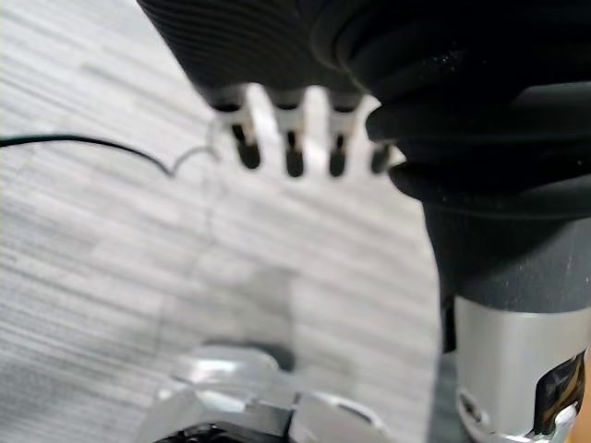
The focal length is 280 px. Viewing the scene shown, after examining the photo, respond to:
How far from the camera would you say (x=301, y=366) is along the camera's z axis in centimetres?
58.3

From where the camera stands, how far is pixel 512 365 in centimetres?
6.2

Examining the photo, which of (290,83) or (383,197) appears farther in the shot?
(383,197)

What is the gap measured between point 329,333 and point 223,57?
621 mm

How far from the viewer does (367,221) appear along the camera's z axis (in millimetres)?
752

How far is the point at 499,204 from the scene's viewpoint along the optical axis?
47 millimetres

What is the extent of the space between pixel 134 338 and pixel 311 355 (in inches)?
13.45

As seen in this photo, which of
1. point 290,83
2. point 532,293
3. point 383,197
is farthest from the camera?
point 383,197

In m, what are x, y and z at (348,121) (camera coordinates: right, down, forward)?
(0.017, -0.041, 0.106)

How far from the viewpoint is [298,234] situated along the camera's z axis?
0.677 meters

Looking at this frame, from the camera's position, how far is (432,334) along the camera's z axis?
2.293 feet

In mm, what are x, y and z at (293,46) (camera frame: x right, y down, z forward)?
(-2, -42, 64)

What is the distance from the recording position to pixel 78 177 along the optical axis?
57.0cm

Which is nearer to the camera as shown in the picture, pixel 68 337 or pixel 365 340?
pixel 68 337

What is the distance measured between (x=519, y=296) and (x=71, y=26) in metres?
0.950

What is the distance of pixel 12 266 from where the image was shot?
1.614 ft

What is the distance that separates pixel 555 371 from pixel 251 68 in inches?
3.91

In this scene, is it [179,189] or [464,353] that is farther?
[179,189]

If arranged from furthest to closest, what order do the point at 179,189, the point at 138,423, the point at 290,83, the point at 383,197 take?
the point at 383,197 → the point at 179,189 → the point at 138,423 → the point at 290,83

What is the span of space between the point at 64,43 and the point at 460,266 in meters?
0.889

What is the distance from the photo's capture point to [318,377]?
586 millimetres

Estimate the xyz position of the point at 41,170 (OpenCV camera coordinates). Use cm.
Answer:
(-51.5, -11.7, 55.4)

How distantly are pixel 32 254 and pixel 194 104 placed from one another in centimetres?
46.0
